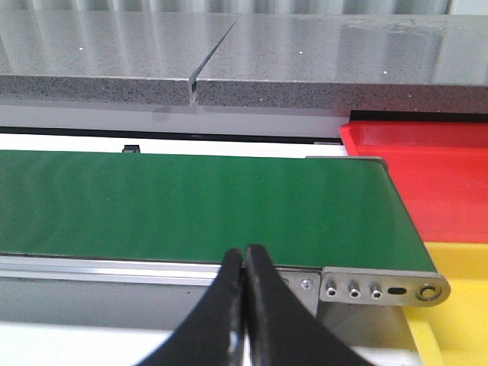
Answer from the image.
How far would the fingers have to move in a straight line to touch the yellow tray seen at (x=450, y=331) (meters)?
~0.242 metres

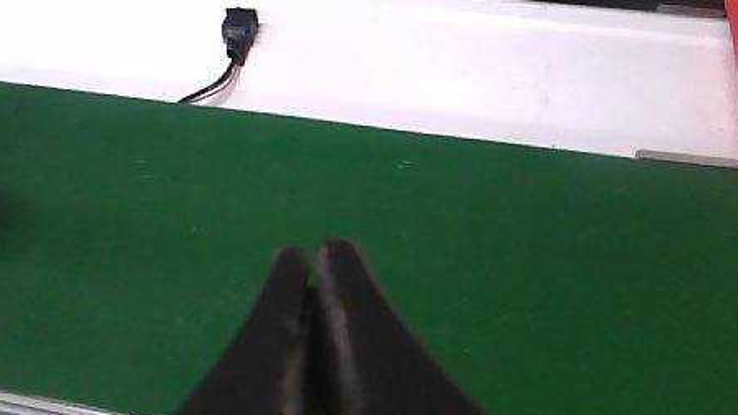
How far would the fingers have to move in a straight line to touch the green conveyor belt seen at (x=637, y=313) (meters)?
~0.229 metres

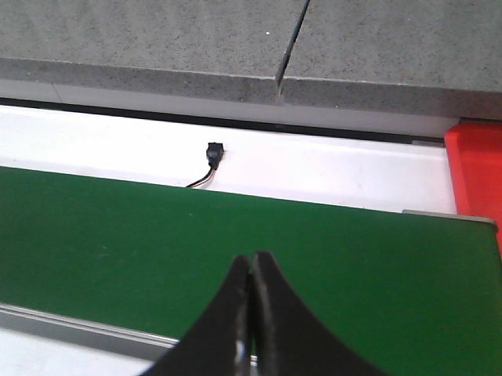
How far would the fingers have to move in a straight line to touch the green conveyor belt seen at (x=122, y=254) (meters)?
~0.264 metres

